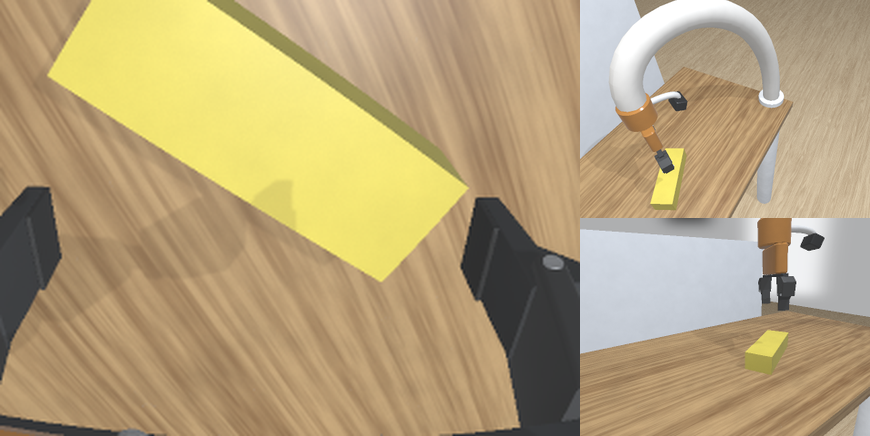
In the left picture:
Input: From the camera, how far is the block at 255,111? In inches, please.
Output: I'd say 8.5 in.
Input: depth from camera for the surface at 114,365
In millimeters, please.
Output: Somewhere near 329 mm.
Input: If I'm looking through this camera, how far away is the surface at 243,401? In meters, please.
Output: 0.351 m from the camera.
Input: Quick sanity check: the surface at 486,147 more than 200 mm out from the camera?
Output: yep
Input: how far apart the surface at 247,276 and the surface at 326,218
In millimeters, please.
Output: Looks like 77 mm.
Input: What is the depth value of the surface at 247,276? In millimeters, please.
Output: Roughly 302 mm.
